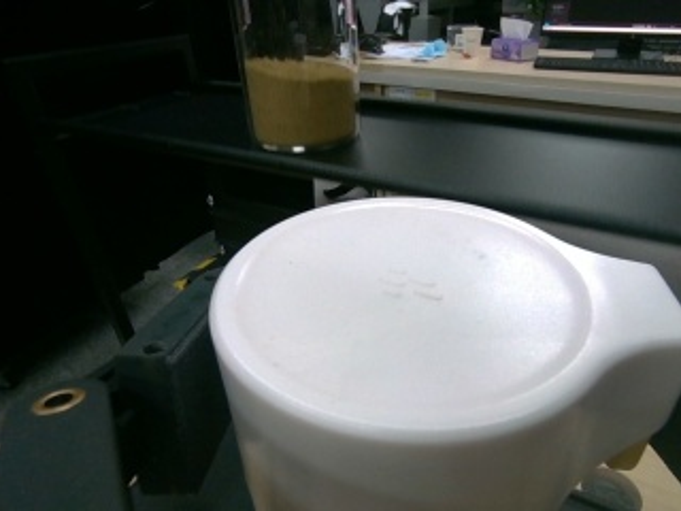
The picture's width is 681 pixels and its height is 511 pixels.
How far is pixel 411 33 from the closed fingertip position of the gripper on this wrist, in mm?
3140

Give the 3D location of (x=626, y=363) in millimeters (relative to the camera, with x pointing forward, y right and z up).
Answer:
(60, 40, -15)

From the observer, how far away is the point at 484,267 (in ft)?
0.249

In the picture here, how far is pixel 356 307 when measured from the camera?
70 mm

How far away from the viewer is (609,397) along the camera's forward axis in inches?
2.45

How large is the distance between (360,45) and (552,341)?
76.29 inches

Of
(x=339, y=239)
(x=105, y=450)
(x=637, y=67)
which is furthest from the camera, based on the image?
(x=637, y=67)

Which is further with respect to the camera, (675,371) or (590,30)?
(590,30)

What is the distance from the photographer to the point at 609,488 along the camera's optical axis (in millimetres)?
360

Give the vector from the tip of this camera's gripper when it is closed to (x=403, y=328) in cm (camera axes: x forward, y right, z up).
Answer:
(-4.6, -1.0, -0.4)

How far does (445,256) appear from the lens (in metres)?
0.079

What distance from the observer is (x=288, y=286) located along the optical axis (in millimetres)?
75

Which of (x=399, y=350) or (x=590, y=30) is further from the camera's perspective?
(x=590, y=30)

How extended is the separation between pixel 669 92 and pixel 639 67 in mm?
222

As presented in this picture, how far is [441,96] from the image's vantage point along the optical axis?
155.8cm

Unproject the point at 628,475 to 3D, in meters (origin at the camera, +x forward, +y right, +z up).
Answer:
(0.374, 0.247, -0.189)

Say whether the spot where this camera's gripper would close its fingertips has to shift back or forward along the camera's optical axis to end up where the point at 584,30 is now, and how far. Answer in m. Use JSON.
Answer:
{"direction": "forward", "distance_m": 1.457}

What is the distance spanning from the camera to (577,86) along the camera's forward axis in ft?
4.272

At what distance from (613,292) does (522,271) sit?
15 millimetres

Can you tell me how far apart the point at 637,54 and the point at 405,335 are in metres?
1.925

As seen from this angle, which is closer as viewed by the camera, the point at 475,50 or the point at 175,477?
the point at 175,477

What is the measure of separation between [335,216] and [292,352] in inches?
1.43

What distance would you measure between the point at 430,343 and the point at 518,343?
0.039ft

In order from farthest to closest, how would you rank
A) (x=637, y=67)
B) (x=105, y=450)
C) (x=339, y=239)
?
(x=637, y=67) > (x=339, y=239) > (x=105, y=450)

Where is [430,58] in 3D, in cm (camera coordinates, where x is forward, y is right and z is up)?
(168.0, 33.4, 72.5)

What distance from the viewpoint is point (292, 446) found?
0.058 m

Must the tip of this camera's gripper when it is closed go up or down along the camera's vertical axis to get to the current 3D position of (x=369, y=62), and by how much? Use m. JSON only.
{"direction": "up", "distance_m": 0.697}
